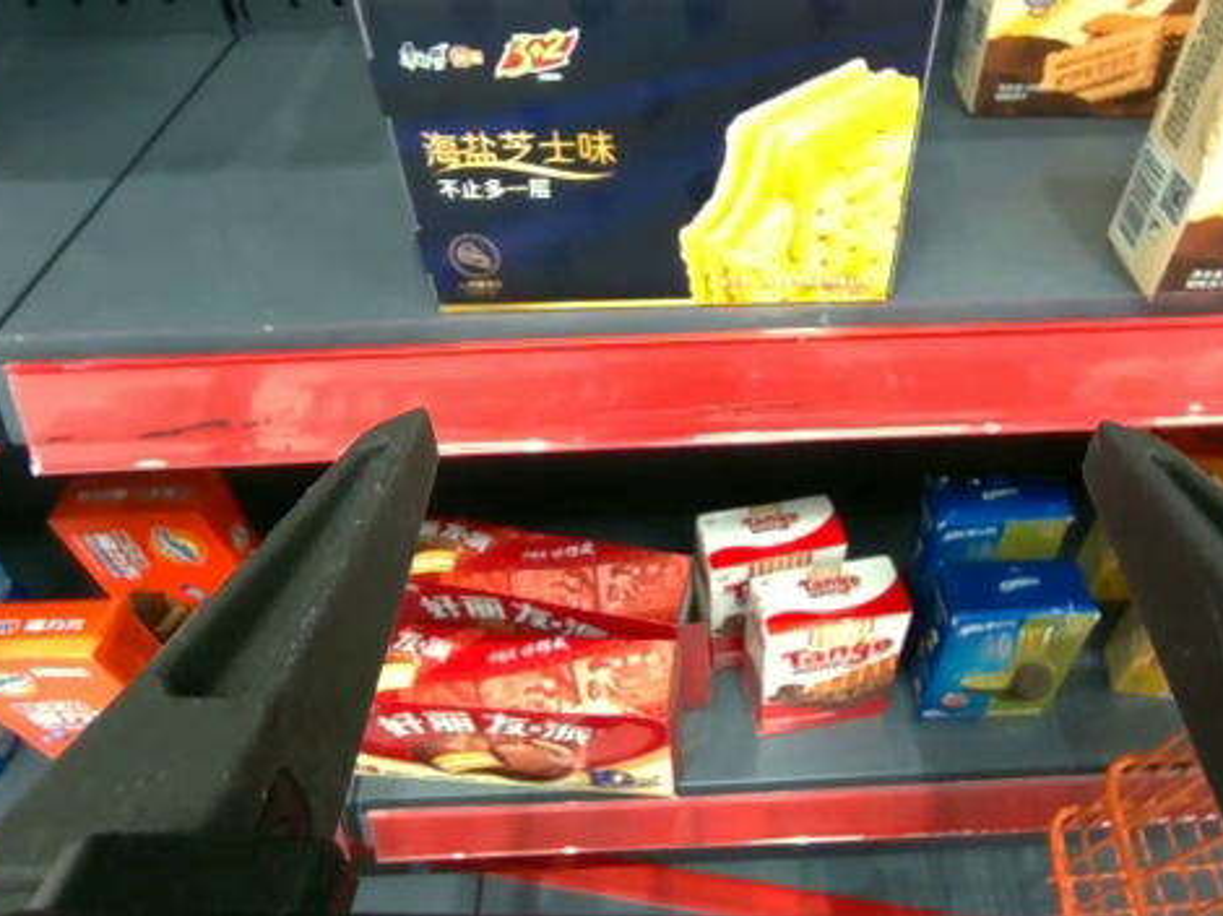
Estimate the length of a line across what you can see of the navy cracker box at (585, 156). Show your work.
Actual span ~ 16.5 cm
Endpoints: (402, 156), (912, 156)
Span in pixels = 912 - 402 = 510 px
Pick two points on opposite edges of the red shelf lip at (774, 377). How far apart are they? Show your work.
Actual span ~ 4.5 cm
Endpoints: (772, 331), (777, 441)
Span in pixels = sqrt((777 - 772)**2 + (441 - 331)**2) = 110 px
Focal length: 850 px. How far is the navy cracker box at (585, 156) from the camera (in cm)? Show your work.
Depth = focal length * actual span / span in pixels = 850 * 16.5 / 510 = 27.5 cm
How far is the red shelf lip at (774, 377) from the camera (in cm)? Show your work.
Depth = focal length * actual span / span in pixels = 850 * 4.5 / 110 = 34.8 cm
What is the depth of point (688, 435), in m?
0.332
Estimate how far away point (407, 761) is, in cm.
58.5
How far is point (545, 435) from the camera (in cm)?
32.3
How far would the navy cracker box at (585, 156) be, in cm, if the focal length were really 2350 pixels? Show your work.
Depth = focal length * actual span / span in pixels = 2350 * 16.5 / 510 = 76.0 cm
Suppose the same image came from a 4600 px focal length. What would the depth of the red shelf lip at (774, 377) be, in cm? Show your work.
Depth = focal length * actual span / span in pixels = 4600 * 4.5 / 110 = 188.2 cm
